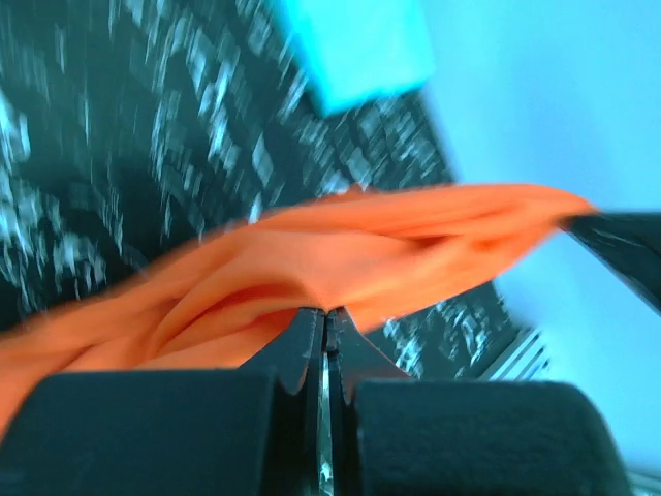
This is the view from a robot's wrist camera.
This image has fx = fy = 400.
Input: Of point (526,26) and point (121,205), is the latter farther from the camera? Answer yes or no.
Output: No
Input: Say whether point (148,268) sits closer to the lens than point (629,205) does. Answer yes or no.
Output: Yes
Input: From this vantage point, how far off is point (106,144) (centimetres)? Round it. Spell it out.
Output: Forty centimetres
Input: Point (564,162) is how far from the camera (centimetres)? Round it. Spell it out.
Output: Sixty-two centimetres
Input: Let me know the depth of point (506,126). Give it in centimetres. Round it. Spell it out.
Output: Sixty-six centimetres
Input: How far apart are point (106,144) and point (506,126) in real space, point to point (centimetres)? Round it. Spell it out.
Output: Fifty-nine centimetres
